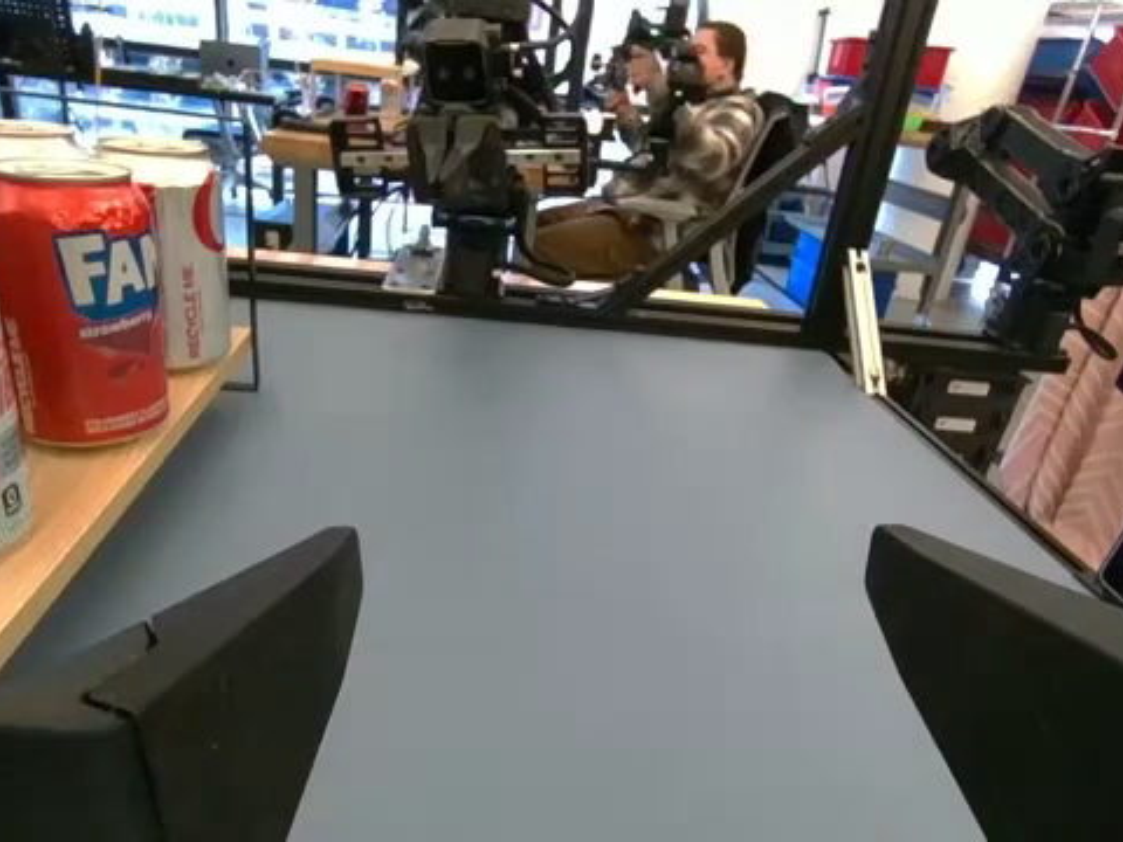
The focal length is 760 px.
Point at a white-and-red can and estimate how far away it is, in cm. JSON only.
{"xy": [171, 164], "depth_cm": 41.4}
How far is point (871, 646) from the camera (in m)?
0.369
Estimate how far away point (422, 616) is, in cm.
34.7
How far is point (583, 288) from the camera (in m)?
0.798
